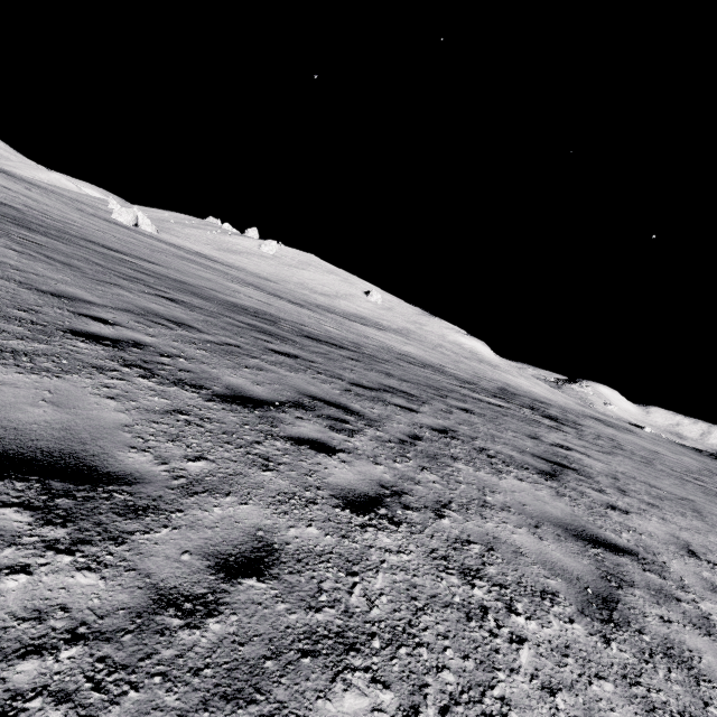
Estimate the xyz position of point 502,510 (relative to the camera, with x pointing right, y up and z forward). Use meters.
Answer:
(1.72, -1.81, 4.28)

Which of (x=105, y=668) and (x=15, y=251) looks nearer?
(x=105, y=668)

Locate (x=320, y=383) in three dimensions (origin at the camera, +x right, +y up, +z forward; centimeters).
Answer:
(-74, -49, 704)

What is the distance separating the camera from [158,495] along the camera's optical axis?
7.53 feet

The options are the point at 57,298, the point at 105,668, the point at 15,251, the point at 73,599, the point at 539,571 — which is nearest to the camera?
the point at 105,668

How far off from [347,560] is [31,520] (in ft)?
5.75

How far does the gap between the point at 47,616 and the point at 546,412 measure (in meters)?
25.3

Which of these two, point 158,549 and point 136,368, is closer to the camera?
point 158,549

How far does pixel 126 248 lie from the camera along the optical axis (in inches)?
844

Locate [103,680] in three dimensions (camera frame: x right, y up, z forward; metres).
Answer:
(-0.91, -1.15, 1.28)

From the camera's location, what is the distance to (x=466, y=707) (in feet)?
5.60

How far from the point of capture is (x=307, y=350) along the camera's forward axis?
10500 mm

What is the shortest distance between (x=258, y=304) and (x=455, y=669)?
19104 mm

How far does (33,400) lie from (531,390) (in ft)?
180

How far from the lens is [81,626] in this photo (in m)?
1.41

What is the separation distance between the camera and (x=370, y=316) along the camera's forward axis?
58719 millimetres

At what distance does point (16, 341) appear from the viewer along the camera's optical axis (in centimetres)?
369

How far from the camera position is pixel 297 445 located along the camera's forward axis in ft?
12.6

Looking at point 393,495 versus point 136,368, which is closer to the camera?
point 393,495

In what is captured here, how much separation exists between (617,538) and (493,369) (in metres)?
57.3

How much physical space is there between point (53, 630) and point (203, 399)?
284 centimetres

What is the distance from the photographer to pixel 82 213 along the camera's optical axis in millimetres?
36188

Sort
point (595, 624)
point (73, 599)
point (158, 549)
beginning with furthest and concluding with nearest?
point (595, 624)
point (158, 549)
point (73, 599)
